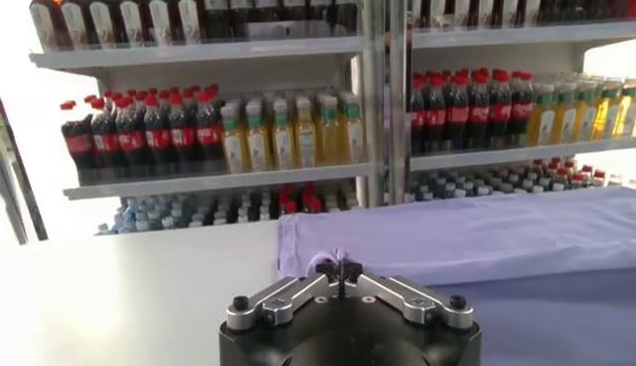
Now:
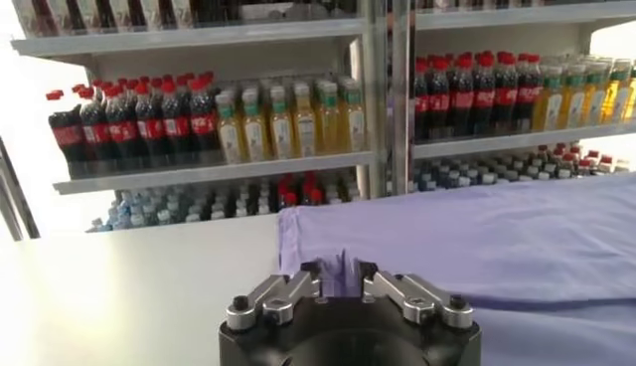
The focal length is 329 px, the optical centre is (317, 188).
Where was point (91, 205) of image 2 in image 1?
[99, 210]
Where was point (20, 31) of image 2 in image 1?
[38, 45]
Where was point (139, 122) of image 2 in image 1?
[147, 132]
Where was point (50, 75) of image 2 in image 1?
[64, 86]
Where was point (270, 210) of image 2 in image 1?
[271, 217]
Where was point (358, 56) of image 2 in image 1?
[358, 71]
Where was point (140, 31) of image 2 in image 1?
[151, 46]
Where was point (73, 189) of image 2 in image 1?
[81, 195]
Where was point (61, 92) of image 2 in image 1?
[73, 103]
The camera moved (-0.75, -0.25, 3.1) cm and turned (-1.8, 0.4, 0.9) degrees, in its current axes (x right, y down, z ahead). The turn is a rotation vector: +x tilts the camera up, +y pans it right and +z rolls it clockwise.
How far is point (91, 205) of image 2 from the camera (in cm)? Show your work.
In image 1: (99, 210)
Lens distortion: small
With the camera's turn undone = (99, 210) rotated by (1.8, -0.4, -0.9) degrees = (96, 203)
Parallax in x = 96 − 91 = 5 px, too small to triangulate
Depth by eye ≈ 124.6 cm
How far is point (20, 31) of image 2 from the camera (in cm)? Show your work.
In image 1: (38, 45)
Lens distortion: small
With the camera's turn undone = (38, 45) rotated by (1.8, -0.4, -0.9) degrees = (28, 36)
Parallax in x = 28 − 20 = 8 px, too small to triangulate
Depth by eye ≈ 83.9 cm
